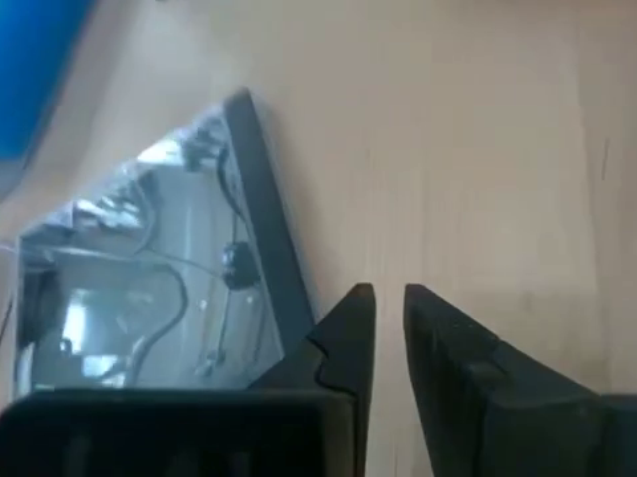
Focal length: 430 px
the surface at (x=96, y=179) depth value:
0.23 m
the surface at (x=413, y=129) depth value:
0.15 m
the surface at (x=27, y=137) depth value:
0.27 m
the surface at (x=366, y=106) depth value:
0.16 m
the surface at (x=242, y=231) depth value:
0.17 m
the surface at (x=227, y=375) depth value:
0.15 m
